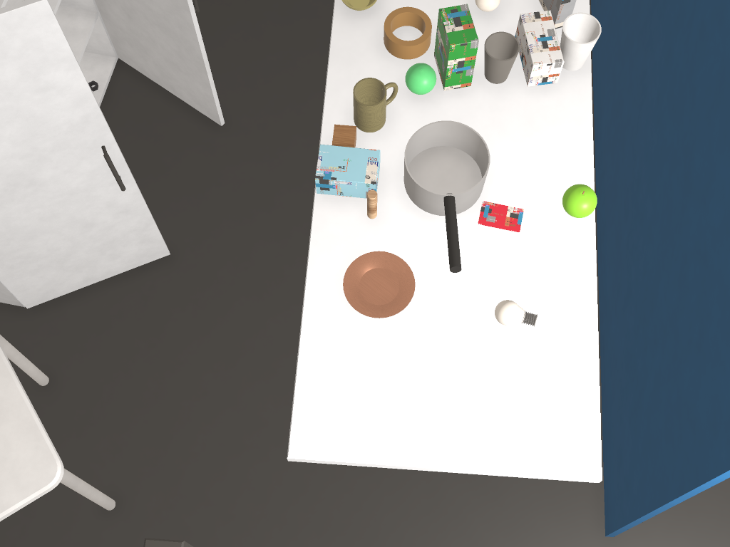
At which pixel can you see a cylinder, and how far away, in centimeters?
(372, 204), 184.3 centimeters

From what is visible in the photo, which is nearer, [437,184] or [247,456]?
[437,184]

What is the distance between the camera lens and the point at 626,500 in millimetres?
2107

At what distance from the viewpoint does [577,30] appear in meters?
2.004

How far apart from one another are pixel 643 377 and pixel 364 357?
2.165 ft

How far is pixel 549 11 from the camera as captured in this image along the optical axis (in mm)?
2004

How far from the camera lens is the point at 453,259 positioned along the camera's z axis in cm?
173.5

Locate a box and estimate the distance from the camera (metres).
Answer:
[347, 171], 1.869 metres

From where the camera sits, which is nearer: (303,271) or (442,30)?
(442,30)

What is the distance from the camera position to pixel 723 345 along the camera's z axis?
1.560 m

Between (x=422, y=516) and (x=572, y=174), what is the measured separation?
3.053ft

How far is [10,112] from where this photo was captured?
1.798 m

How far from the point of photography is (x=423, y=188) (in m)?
1.823

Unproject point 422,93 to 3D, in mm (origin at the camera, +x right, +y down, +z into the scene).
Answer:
(122, -383, 1988)

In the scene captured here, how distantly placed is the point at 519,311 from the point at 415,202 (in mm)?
317

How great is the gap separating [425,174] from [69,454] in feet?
3.869

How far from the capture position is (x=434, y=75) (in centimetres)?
197.5

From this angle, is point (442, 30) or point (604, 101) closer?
point (442, 30)

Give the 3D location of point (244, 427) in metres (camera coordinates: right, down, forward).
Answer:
(-0.308, 0.395, 2.393)
